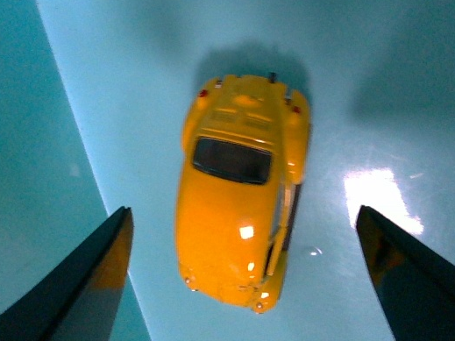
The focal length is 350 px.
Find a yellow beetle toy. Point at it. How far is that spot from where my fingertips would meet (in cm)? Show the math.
Where the fingertips would meet: pixel (238, 209), depth ≈ 10.2 cm
Yellow beetle toy: pixel (241, 188), depth ≈ 11.3 cm
Ahead = object depth - fingertip depth = 11.3 - 10.2 = 1.1 cm
Right of the fingertips ≈ 0.2 cm
Down from the fingertips ≈ -0.5 cm
Distance = √(ahead² + right² + down²) = √(1.1² + 0.2² + (-0.5)²) = 1.2 cm
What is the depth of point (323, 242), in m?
0.151
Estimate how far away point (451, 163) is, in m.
0.123
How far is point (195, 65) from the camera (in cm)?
14.8
